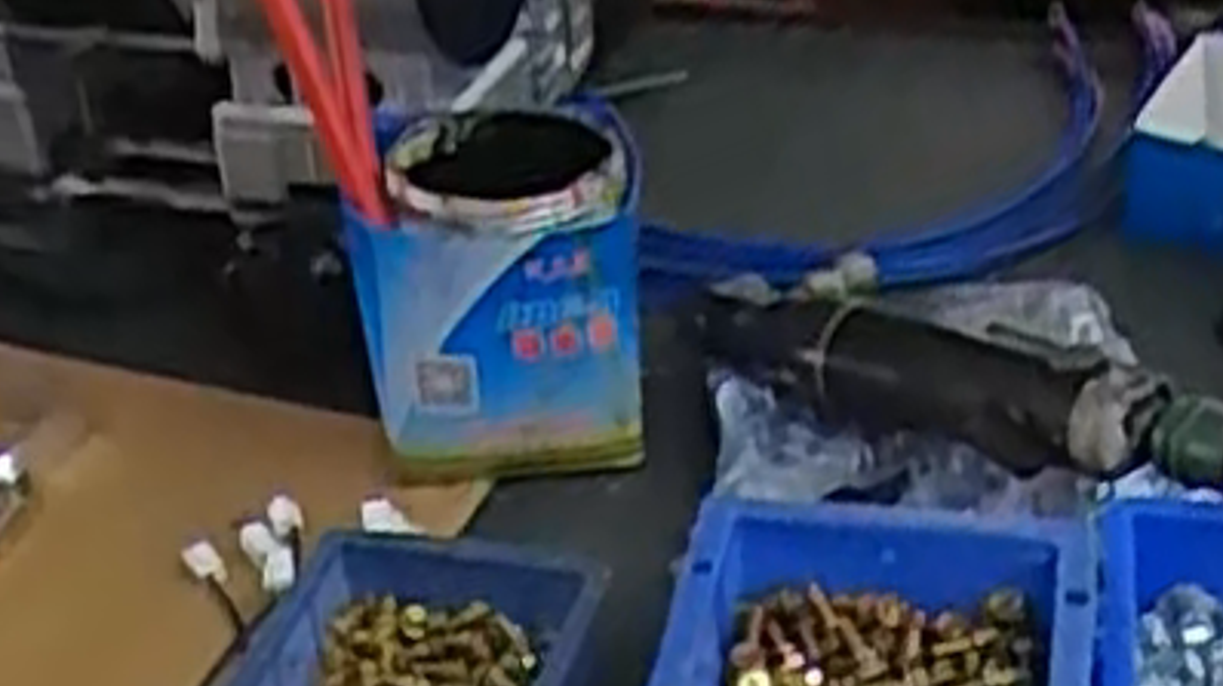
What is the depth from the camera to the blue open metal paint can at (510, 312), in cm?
72.2
